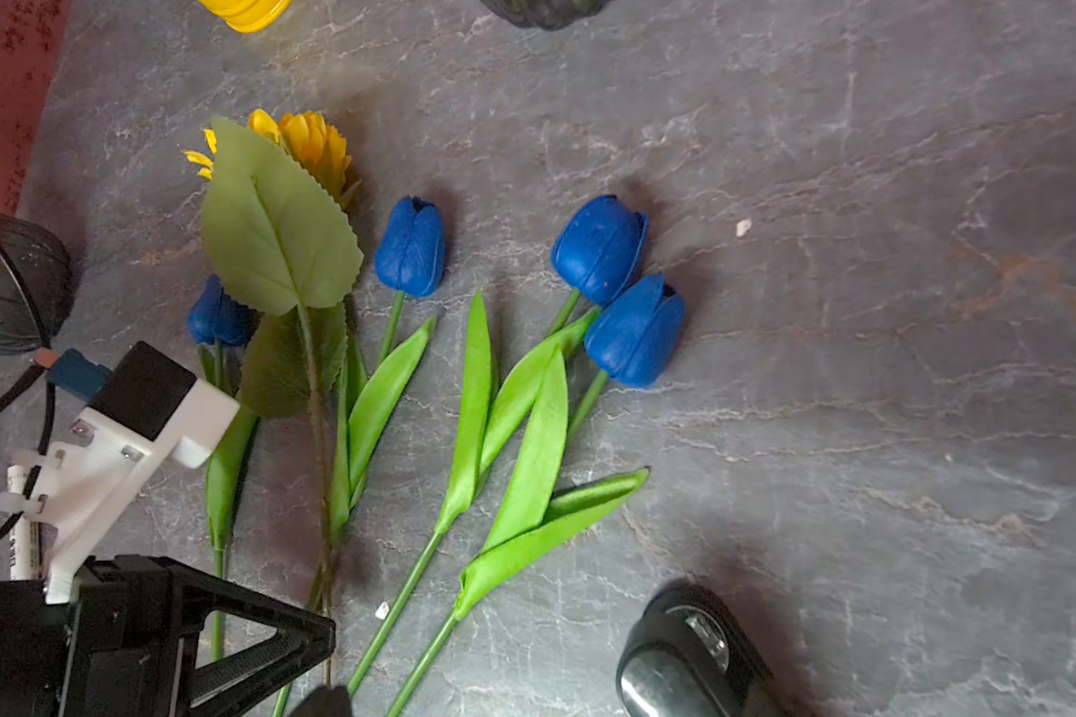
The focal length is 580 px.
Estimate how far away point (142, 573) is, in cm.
20.6
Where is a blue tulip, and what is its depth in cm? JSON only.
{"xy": [604, 236], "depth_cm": 23.8}
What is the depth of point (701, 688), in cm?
17.0
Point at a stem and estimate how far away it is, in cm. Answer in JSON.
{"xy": [416, 677], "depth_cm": 27.0}
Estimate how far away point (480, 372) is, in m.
0.269
